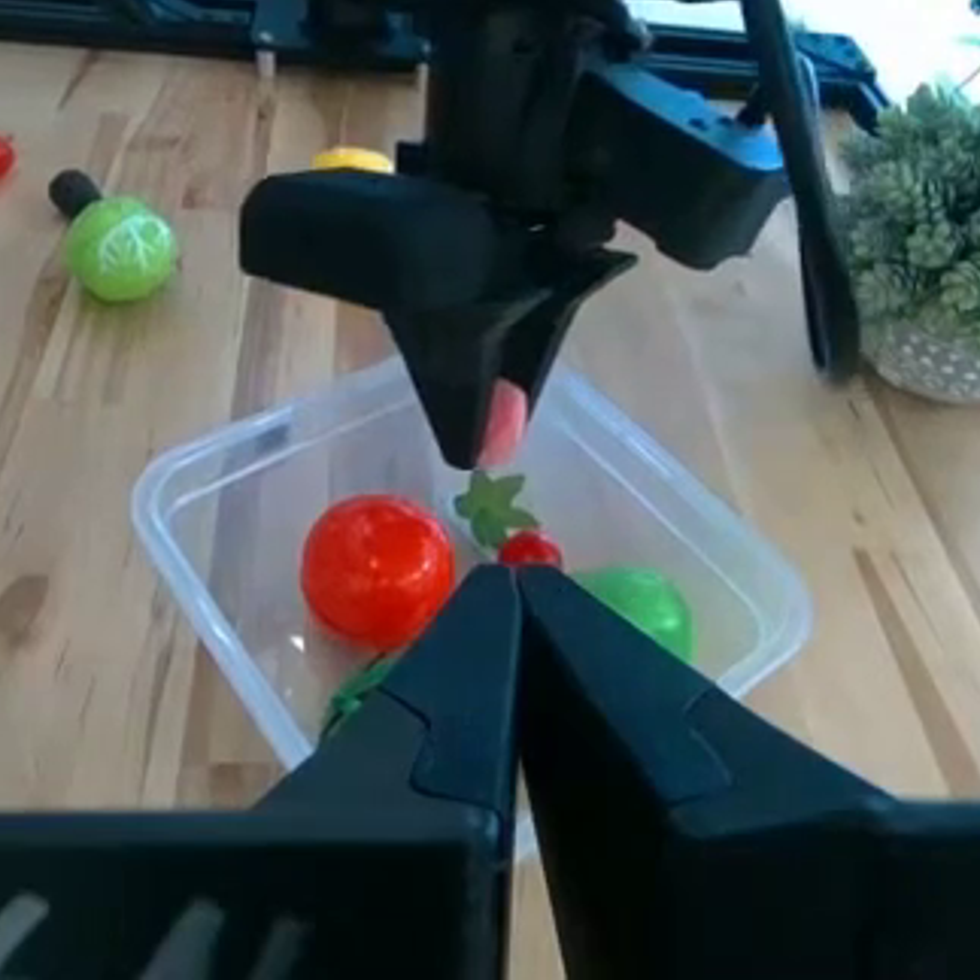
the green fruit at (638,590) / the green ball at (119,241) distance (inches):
11.4
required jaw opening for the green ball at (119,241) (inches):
2.0
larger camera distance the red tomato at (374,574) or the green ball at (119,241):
green ball
